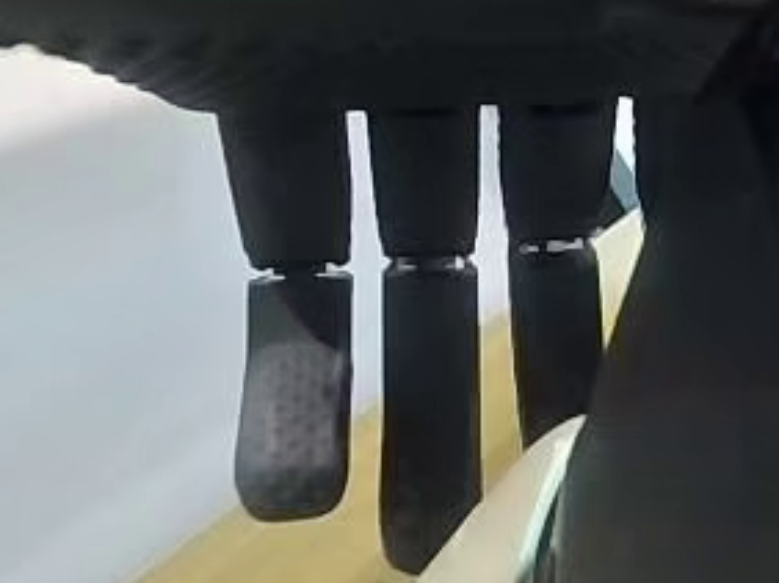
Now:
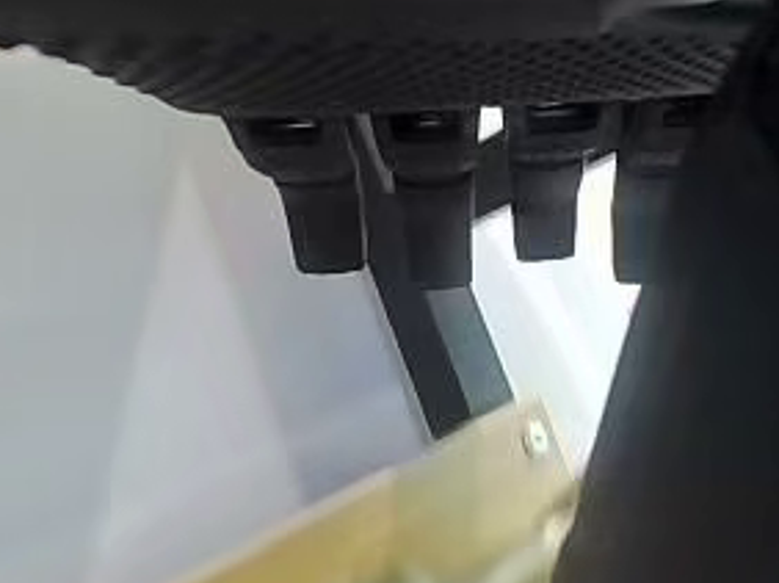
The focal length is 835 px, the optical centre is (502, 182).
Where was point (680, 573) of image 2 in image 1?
on the gripper
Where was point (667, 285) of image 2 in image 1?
on the gripper
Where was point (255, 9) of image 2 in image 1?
on the gripper
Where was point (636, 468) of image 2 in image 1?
on the gripper
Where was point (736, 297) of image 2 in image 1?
on the gripper
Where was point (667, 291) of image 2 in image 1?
on the gripper
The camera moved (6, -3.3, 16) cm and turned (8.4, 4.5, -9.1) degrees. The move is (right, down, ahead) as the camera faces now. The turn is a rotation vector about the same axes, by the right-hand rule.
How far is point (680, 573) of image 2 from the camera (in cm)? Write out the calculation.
Same point in image 1: it moves with the camera, so can't triangulate
Depth ~ 7.2 cm
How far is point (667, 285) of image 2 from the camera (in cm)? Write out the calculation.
Same point in image 1: it moves with the camera, so can't triangulate
Depth ~ 7.3 cm
